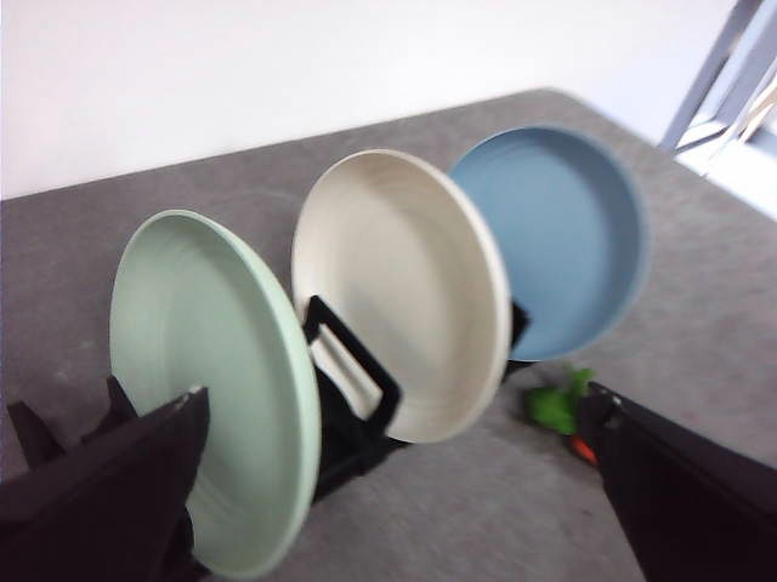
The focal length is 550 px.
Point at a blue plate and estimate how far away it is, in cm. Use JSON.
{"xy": [560, 206], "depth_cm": 46.9}
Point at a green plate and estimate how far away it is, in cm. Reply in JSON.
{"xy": [203, 315], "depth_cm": 33.4}
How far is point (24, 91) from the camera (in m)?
0.50
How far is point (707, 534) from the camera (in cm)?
7.0
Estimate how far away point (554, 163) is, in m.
0.47
